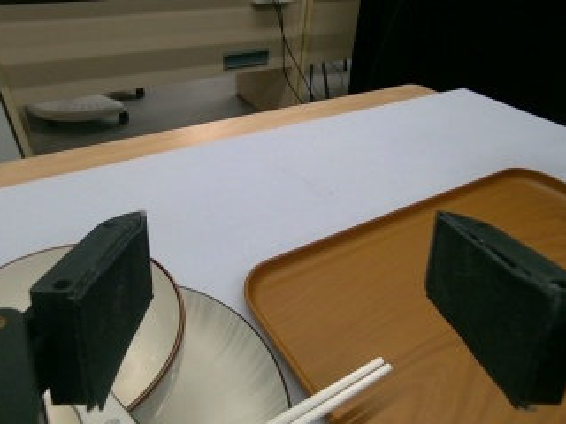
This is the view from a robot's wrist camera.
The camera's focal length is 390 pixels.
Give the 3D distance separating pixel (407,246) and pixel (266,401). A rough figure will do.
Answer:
around 8 in
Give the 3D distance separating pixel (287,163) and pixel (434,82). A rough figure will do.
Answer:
around 41 in
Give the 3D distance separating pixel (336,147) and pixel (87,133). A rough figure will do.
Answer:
around 59 in
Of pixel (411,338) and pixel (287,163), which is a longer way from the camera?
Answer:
pixel (287,163)
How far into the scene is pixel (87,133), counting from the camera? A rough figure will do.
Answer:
around 64 in
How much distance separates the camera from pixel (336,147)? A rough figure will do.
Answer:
around 19 in
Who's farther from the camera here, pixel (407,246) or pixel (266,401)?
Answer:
pixel (407,246)
